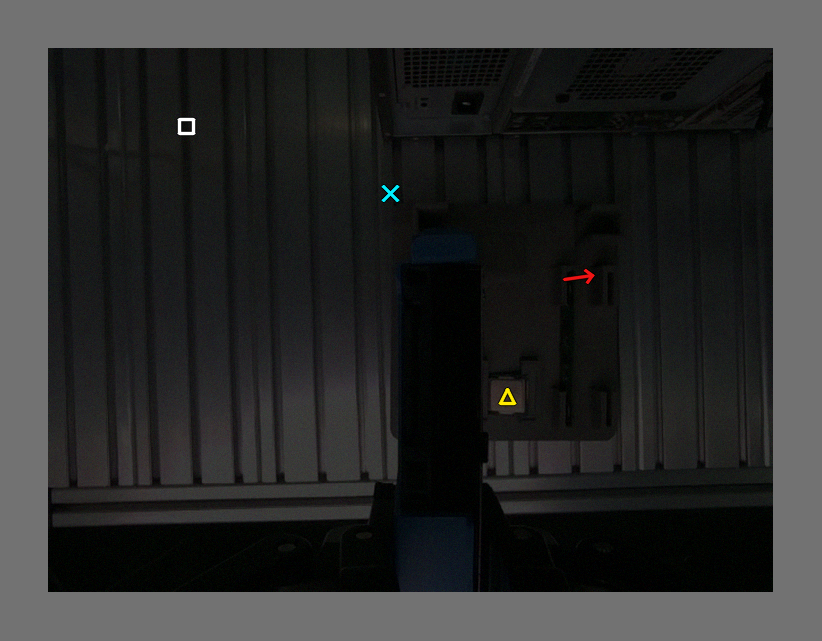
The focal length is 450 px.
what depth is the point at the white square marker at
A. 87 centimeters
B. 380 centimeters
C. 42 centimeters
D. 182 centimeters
C

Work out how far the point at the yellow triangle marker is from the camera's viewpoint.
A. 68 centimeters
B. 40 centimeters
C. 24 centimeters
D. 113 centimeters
B

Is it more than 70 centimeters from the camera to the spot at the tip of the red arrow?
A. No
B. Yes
A

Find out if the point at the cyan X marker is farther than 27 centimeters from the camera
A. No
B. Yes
B

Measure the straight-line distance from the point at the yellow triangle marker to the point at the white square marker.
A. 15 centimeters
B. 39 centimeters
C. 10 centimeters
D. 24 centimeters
B

